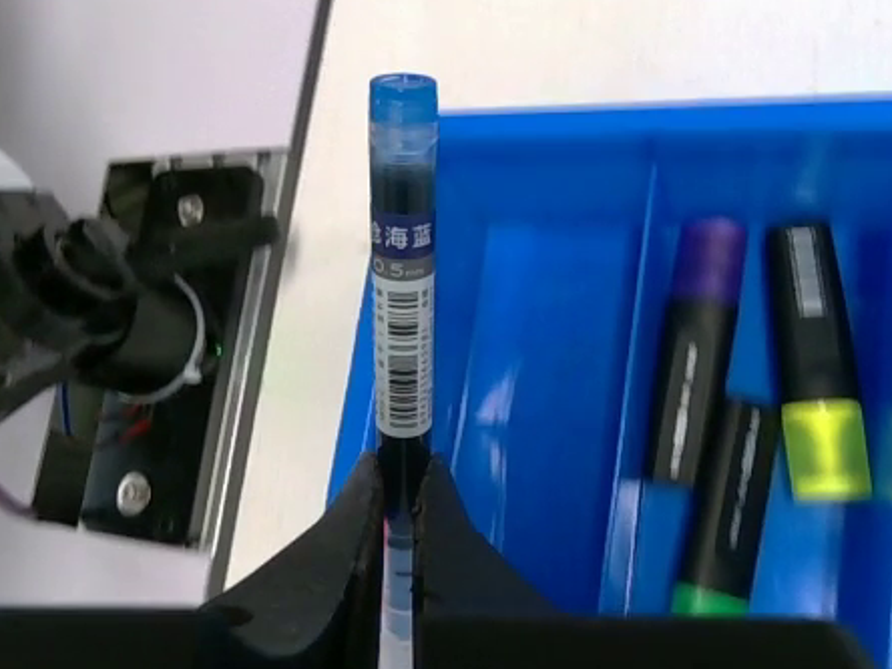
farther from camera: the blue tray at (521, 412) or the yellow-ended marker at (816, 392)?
The blue tray.

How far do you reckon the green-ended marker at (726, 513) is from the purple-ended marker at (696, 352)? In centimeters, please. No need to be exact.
Approximately 6 centimeters.

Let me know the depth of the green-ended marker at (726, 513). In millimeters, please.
Approximately 280 millimeters.

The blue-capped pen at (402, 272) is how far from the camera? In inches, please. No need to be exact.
Approximately 5 inches.

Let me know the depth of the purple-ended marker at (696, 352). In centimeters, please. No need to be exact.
Approximately 30 centimeters.

